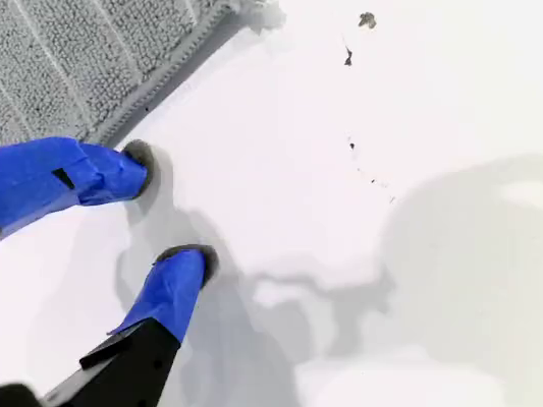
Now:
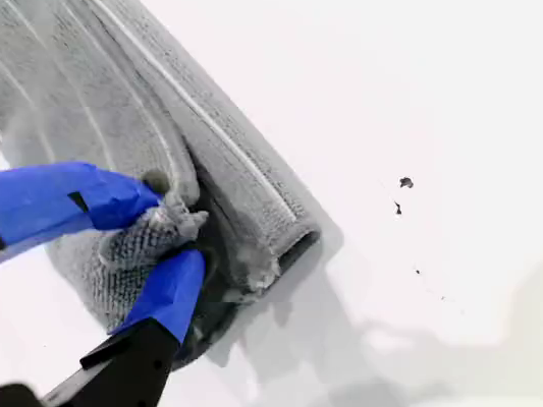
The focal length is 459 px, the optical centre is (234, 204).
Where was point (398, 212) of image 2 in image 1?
[349, 62]
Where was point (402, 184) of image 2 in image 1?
[362, 22]
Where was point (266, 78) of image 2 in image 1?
out of view
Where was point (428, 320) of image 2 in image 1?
[352, 205]
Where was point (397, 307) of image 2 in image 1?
[320, 186]
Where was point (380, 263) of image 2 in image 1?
[311, 129]
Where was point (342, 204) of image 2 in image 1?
[281, 44]
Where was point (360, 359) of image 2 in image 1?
[264, 241]
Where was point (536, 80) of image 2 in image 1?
out of view
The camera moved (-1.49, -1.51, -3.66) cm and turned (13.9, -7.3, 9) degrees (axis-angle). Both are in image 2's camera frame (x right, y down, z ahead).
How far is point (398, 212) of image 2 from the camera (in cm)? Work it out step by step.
In image 1: (349, 62)
Lens distortion: small
Corrected for the turn = (349, 62) rotated by (-13.9, 7.3, -9) degrees = (391, 154)
Parallax in y = 154 - 212 = -58 px
Pixels from centre = 154 - 204 = -50 px
Depth = (focal length · move down - pixels from centre · move ahead) / parallax = (459 · (-1.51) - (-50) · (-3.66)) / (-58) = (-693.09 - 183) / (-58) = -876.09 / (-58) = 15.1 cm
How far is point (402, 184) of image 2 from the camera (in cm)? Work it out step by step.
In image 1: (362, 22)
Lens distortion: small
Corrected for the turn = (362, 22) rotated by (-13.9, 7.3, -9) degrees = (395, 116)
Parallax in y = 116 - 184 = -68 px
Pixels from centre = 116 - 204 = -88 px
Depth = (focal length · move down - pixels from centre · move ahead) / parallax = (459 · (-1.51) - (-88) · (-3.66)) / (-68) = (-693.09 - 322.08) / (-68) = -1015.17 / (-68) = 14.9 cm
